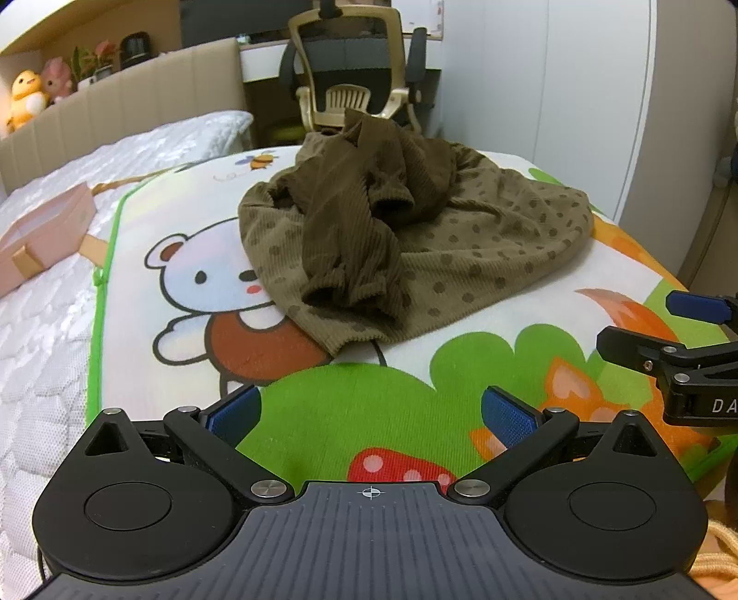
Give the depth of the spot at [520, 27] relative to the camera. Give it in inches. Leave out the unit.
29.8
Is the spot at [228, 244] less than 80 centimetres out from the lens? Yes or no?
yes
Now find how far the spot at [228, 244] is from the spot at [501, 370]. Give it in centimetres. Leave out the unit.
28.2
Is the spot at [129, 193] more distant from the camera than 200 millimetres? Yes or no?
yes
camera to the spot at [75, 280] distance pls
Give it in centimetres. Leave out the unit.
32.0
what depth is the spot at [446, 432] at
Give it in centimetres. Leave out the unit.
18.3
